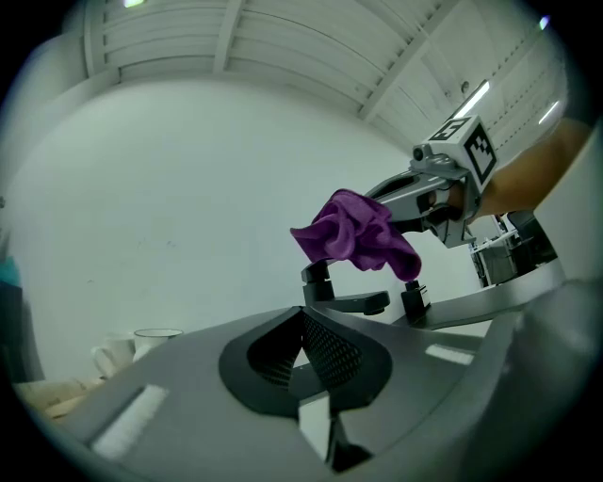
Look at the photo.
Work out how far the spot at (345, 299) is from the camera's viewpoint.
15.5 centimeters
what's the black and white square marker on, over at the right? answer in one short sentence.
it's on the hand-held gripper device.
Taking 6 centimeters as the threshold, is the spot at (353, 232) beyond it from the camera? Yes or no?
yes
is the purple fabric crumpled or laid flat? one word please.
crumpled
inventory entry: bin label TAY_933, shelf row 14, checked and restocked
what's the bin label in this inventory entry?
TAY_933
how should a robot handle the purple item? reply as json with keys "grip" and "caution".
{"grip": "pinch a fold of the fabric between the fingertips", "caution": "keep loose edges from snagging on nearby parts"}
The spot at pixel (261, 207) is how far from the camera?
33.6 centimeters
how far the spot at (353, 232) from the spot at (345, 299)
8.3 centimeters
